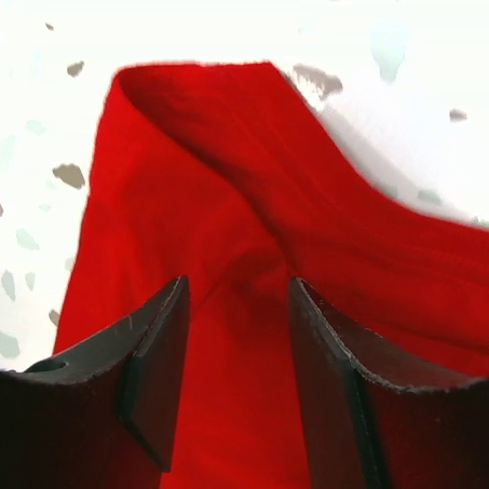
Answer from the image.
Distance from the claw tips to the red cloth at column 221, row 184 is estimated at 4cm.
